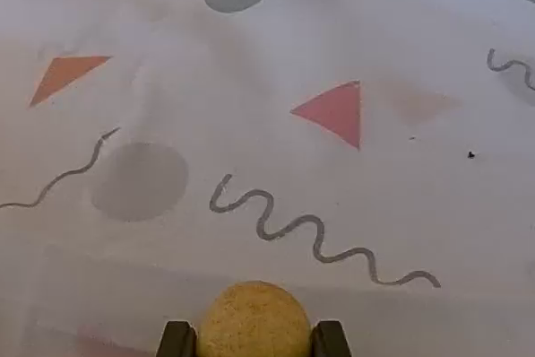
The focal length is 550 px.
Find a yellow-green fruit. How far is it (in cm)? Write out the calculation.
Position in the image: (251, 351)
Edge pixels: (196, 347), (309, 347)
Size in pixels = 309 - 196 = 113 px
True size: about 2.4 cm
Distance = focal length * true size / size in pixels = 550 * 2.4 / 113 = 11.7 cm
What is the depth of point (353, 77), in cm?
19.1
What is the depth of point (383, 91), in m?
0.186
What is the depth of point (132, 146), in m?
0.175
